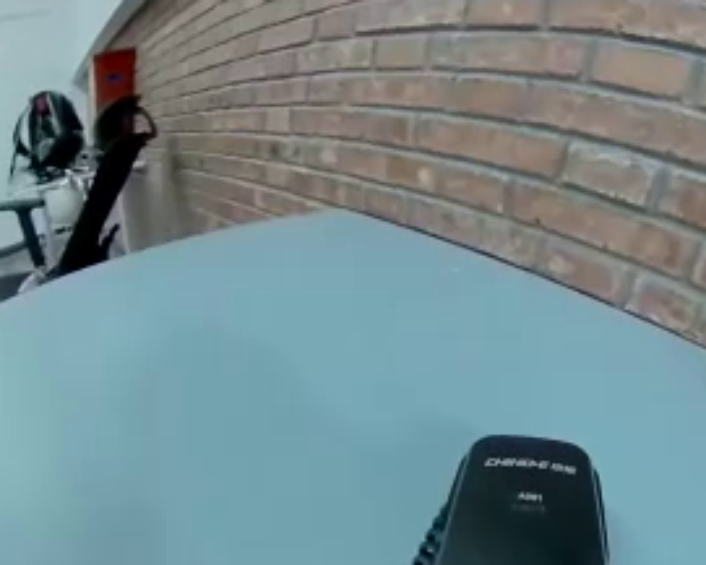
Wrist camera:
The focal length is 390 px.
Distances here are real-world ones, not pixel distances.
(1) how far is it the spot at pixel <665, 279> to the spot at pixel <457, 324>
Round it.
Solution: 10 in
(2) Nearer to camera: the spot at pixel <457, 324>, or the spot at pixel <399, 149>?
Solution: the spot at pixel <457, 324>
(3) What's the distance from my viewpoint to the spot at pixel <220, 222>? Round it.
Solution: 53 in
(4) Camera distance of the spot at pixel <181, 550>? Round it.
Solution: 7 in
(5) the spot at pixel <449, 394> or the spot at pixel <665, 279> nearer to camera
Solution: the spot at pixel <449, 394>
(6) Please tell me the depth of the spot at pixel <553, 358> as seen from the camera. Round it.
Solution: 12 in
